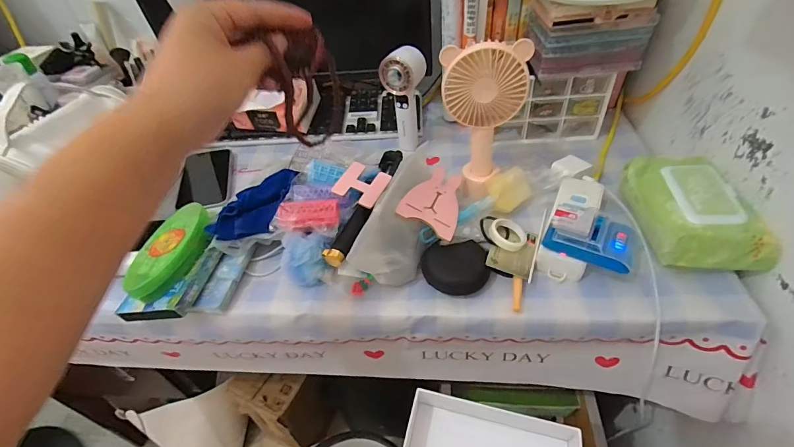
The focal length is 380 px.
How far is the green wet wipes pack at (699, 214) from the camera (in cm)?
45.7
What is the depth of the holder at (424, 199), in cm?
49.0
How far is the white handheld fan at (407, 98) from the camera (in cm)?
61.3
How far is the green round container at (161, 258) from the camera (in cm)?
47.2
